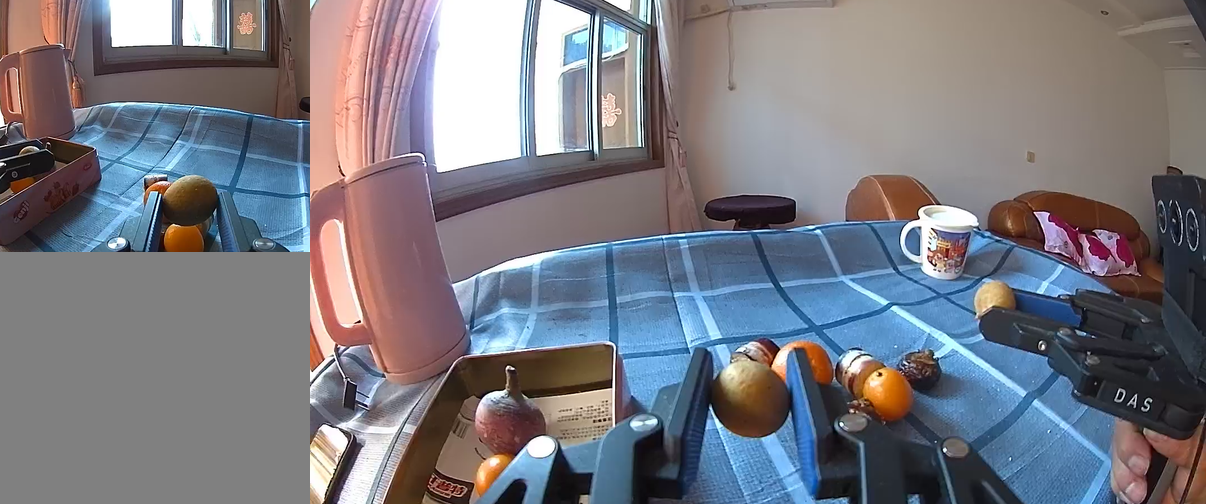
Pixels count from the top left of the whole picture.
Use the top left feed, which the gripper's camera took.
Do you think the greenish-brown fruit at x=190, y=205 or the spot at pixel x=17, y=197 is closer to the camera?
The greenish-brown fruit at x=190, y=205
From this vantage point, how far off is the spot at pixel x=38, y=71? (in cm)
48.3 centimetres
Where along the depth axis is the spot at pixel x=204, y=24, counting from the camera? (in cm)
172.4 centimetres
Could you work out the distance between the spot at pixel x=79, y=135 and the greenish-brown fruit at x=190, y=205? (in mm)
495 millimetres
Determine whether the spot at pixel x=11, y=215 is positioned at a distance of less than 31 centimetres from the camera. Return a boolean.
True
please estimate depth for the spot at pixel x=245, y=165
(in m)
0.365 metres
